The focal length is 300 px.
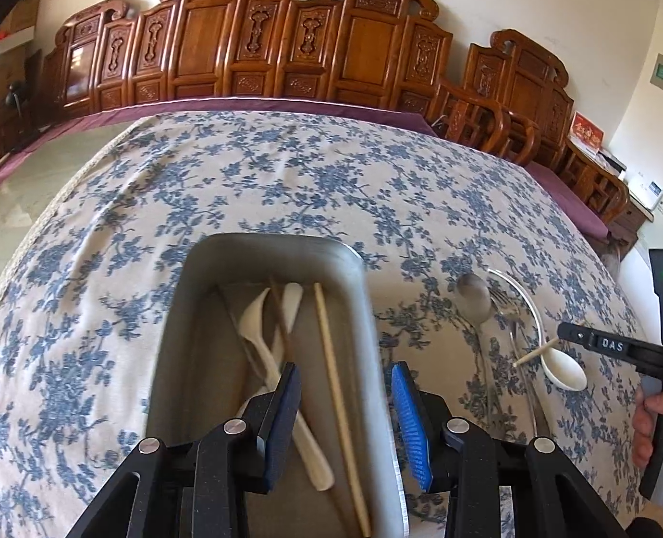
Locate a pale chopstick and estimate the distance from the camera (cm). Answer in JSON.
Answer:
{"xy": [337, 391], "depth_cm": 18.6}

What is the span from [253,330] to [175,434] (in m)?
0.090

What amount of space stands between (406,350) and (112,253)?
11.69 inches

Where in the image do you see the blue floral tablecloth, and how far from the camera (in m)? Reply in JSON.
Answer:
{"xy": [108, 259], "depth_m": 0.236}

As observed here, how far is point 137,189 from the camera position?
316 mm

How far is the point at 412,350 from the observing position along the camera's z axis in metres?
0.223

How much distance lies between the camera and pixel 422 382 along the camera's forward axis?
0.669 feet

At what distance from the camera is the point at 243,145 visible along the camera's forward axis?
1.422 ft

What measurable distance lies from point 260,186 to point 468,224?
27.7 cm

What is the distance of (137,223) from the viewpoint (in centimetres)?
27.7

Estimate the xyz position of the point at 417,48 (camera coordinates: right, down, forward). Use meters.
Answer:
(0.347, -0.969, 0.975)

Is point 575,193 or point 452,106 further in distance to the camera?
point 575,193

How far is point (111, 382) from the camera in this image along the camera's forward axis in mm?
160

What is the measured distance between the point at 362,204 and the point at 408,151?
0.813ft

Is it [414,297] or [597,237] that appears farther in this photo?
[597,237]

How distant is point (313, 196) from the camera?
1.116 feet

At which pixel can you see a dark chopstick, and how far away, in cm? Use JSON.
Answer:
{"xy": [282, 320], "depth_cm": 21.6}

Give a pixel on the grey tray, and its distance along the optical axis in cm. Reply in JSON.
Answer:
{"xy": [271, 263], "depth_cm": 22.3}

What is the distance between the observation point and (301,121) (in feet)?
1.784

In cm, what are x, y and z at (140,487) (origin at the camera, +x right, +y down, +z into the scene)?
(-4.8, 5.1, 4.5)
